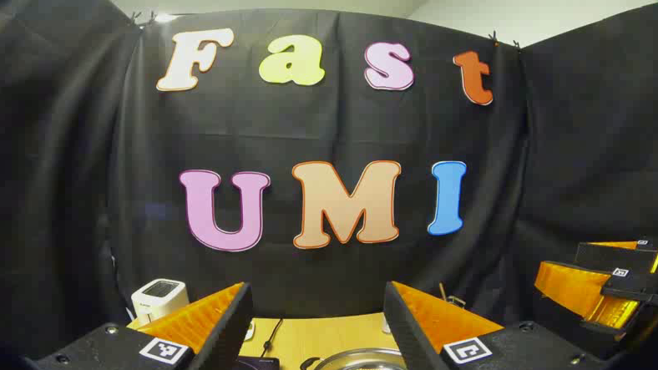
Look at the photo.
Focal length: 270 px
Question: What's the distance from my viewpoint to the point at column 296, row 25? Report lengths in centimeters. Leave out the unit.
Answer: 79.6

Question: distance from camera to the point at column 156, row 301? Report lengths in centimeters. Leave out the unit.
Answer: 56.8

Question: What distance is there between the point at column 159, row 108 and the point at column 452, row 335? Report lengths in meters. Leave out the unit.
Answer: 1.011

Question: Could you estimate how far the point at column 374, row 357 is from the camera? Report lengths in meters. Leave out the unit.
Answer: 0.490

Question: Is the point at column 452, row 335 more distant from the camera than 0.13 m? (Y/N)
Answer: N

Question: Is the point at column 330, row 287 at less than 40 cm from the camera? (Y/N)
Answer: N

